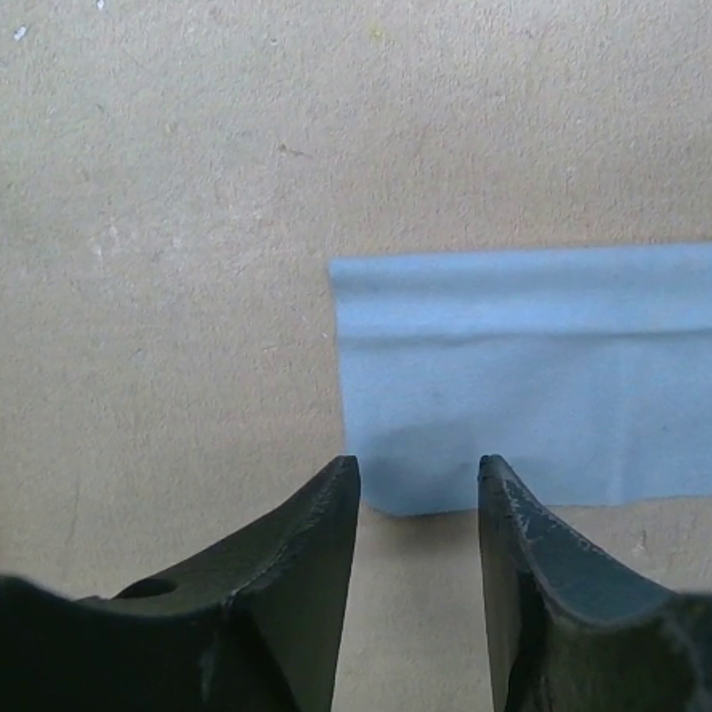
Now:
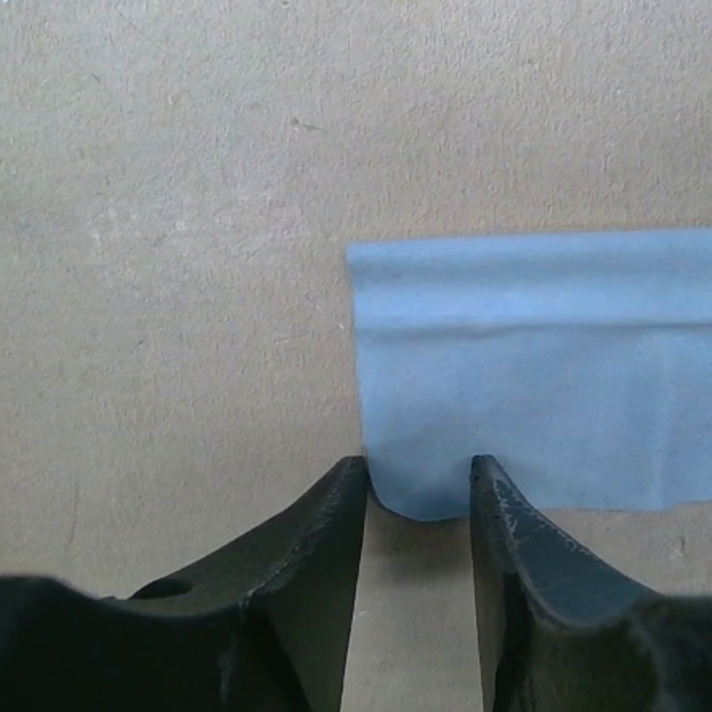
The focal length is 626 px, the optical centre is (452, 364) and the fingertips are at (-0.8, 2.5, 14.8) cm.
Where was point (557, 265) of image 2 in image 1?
[523, 279]
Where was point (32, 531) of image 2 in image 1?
[35, 527]
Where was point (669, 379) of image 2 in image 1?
[627, 384]
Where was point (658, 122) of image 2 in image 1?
[614, 149]
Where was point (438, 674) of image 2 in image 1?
[416, 662]
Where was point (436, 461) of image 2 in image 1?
[414, 461]
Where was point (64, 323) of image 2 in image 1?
[68, 332]
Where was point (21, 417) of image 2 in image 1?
[26, 420]
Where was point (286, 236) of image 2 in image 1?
[274, 252]
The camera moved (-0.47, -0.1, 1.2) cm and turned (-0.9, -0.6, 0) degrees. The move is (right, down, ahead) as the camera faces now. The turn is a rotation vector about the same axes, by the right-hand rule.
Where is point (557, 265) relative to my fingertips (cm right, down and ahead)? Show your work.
Same point in image 1: (523, 279)
Lens distortion: small
Corrected for the turn = (523, 279) rotated by (0.9, 0.6, 0) degrees = (530, 269)
Parallax in x = 530 - 557 = -27 px
Pixels from centre = 530 - 452 = 78 px
Depth = (focal length × move right - pixels from centre × move ahead) / parallax = (626 × (-0.47) - 78 × 1.2) / (-27) = (-294.22 - 93.6) / (-27) = -387.82 / (-27) = 14.4 cm
Right of the camera = (x - centre x) × depth / focal length = (557 - 452) × 14.4 / 626 = 2.4 cm
Down from the camera = (y - centre y) × depth / focal length = (265 - 364) × 14.4 / 626 = -2.3 cm
From the fingertips = (right, down, depth) - fingertips = (2.4, -2.3, 14.4) - (-0.8, 2.5, 14.8) = (3.2, -4.8, -0.4) cm
Would closing now pinch that exact spot? no
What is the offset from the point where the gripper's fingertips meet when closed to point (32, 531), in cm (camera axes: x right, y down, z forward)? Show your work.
Same point in image 1: (35, 527)
Lens distortion: small
Corrected for the turn = (35, 527) rotated by (0.9, 0.6, 0) degrees = (46, 515)
Parallax in y = 515 - 531 = -16 px
Pixels from centre = 515 - 364 = 151 px
Depth = (focal length × move down - pixels from centre × move ahead) / parallax = (626 × (-0.1) - 151 × 1.2) / (-16) = (-62.6 - 181.2) / (-16) = -243.8 / (-16) = 15.2 cm
Right of the camera = (x - centre x) × depth / focal length = (32 - 452) × 15.2 / 626 = -10.2 cm
Down from the camera = (y - centre y) × depth / focal length = (531 - 364) × 15.2 / 626 = 4.1 cm
From the fingertips = (right, down, depth) - fingertips = (-10.2, 4.1, 15.2) - (-0.8, 2.5, 14.8) = (-9.4, 1.6, 0.4) cm
Would closing now pinch that exact spot? no
